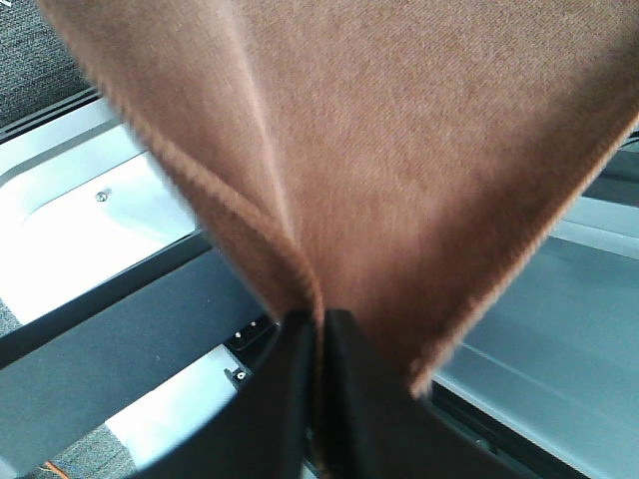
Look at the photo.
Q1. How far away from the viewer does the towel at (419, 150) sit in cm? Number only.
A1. 17

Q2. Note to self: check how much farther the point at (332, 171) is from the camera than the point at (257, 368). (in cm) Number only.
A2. 7

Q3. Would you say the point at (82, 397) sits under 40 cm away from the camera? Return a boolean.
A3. true

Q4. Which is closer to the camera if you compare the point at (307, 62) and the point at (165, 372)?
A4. point at (307, 62)

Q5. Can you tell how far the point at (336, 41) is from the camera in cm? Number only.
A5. 18

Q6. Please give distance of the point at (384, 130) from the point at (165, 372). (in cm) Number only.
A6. 19

